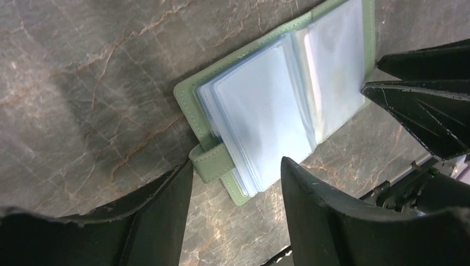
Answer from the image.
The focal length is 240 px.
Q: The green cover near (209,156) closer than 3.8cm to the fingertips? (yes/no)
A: yes
